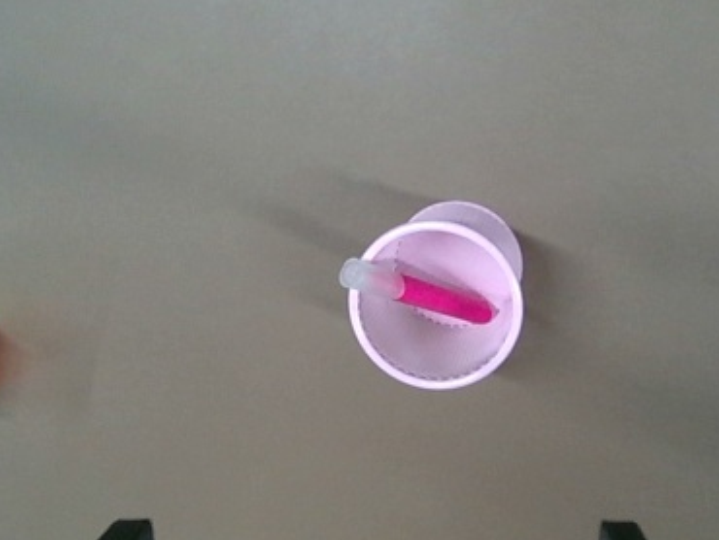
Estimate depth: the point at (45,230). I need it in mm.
541 millimeters

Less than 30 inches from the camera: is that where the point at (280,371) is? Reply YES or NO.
YES

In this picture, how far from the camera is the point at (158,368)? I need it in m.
0.545 meters

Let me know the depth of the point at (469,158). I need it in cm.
45.9 centimeters

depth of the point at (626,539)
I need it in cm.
13.3 centimeters

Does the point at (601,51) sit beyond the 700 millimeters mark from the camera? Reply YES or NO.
NO

